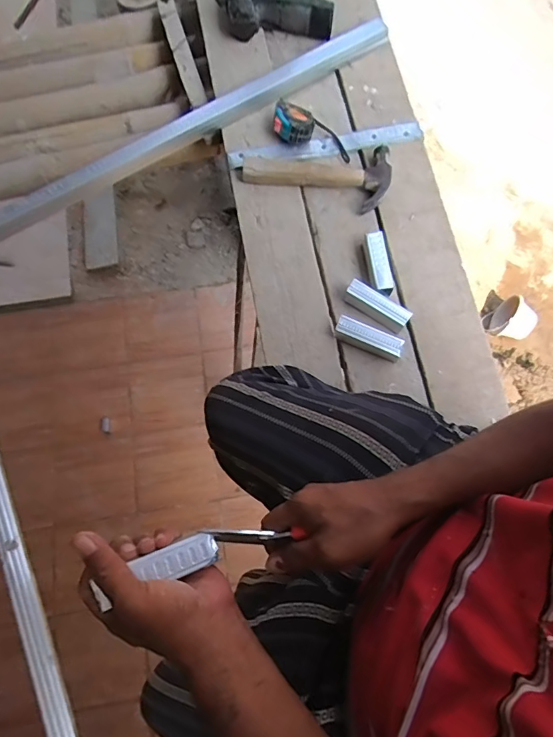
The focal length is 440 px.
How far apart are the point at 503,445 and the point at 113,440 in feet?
6.819

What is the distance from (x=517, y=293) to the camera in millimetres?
2536

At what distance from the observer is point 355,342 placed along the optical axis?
2.230 ft

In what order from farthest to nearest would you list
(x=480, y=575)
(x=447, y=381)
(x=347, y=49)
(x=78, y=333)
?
(x=78, y=333)
(x=347, y=49)
(x=447, y=381)
(x=480, y=575)

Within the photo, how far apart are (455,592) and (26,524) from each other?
215.9 cm

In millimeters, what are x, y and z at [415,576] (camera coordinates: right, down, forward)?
(115, 172, 341)

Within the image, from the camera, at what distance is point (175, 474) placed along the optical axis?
2114 millimetres

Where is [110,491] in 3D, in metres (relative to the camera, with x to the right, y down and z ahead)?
(-0.781, 0.588, 2.086)

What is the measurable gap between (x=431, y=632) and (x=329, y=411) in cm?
28.3

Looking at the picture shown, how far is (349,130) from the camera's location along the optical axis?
2.760ft

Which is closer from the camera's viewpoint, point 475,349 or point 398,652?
point 398,652

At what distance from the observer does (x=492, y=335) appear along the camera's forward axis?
2453 mm

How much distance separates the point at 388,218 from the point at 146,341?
1.841m

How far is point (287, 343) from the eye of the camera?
0.696 m

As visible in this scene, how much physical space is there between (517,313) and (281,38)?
2007 millimetres

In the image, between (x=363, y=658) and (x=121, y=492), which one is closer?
(x=363, y=658)

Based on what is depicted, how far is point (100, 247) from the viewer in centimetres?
244.6

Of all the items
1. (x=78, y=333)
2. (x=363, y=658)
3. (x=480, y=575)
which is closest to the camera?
(x=480, y=575)

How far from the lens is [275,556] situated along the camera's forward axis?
1.282 feet

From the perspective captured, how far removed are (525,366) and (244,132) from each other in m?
2.138

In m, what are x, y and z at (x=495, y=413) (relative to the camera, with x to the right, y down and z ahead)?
(0.330, 0.070, 0.640)

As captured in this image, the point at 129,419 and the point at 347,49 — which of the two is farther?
the point at 129,419

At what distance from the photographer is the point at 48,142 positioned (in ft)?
3.109
